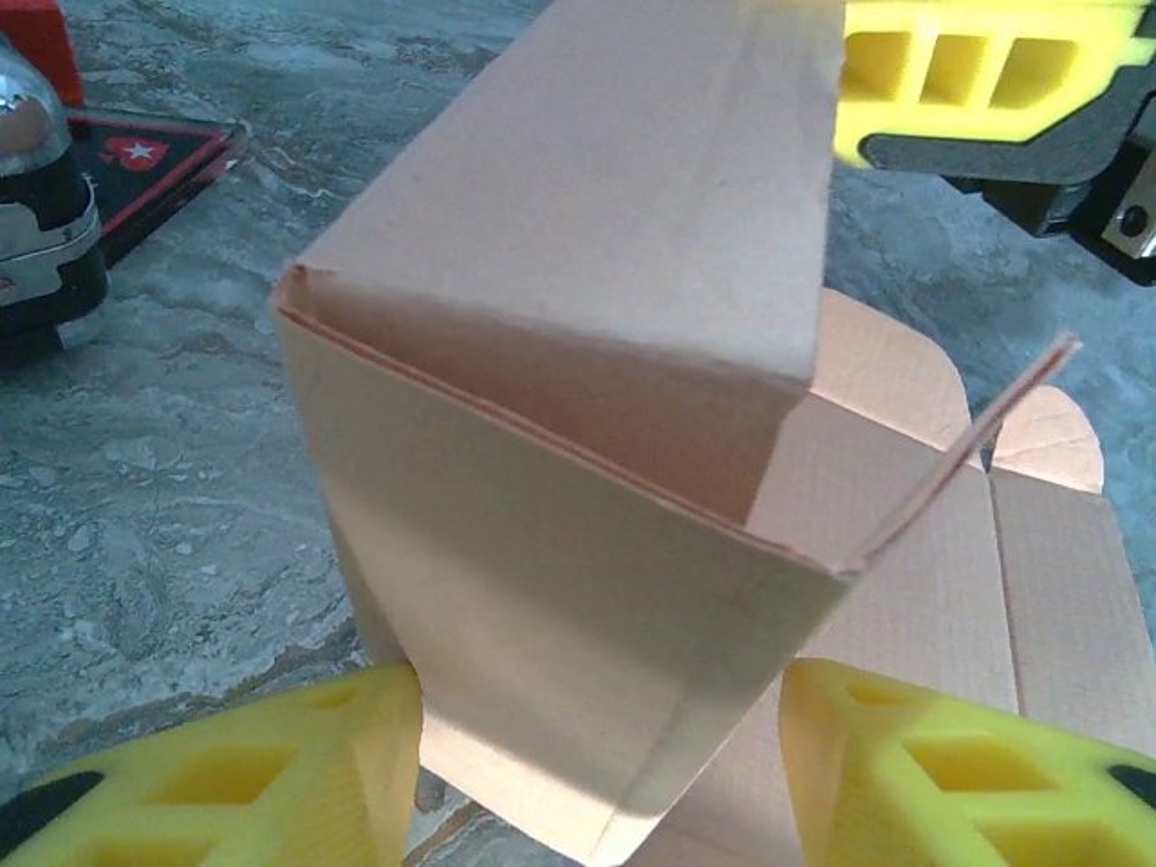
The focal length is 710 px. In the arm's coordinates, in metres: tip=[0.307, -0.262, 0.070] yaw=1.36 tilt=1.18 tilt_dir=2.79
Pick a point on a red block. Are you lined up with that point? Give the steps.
Red block: pixel (42, 40)
Where the gripper would land if lowered straight down: (506, 799)
Gap right in the picture ≈ -0.146 m
Gap up in the picture ≈ 0.165 m
Picture right, in the arm's axes = (cos(yaw), sin(yaw)) = (cos(1.36), sin(1.36)) = (0.209, 0.978)
Picture up, in the arm's axes = (-sin(yaw), cos(yaw)) = (-0.978, 0.209)
Move = gap right × picture right + gap up × picture up = -0.146 × (0.209, 0.978) + 0.165 × (-0.978, 0.209) = (-0.192, -0.108) m
New position = tip + move = (0.307, -0.262) + (-0.192, -0.108) = (0.115, -0.370) m
Length of the move = √((-0.192)² + (-0.108)²) = 0.220 m
Lined up (within 0.02 m)? 0.220 ≥ 0.02, so no
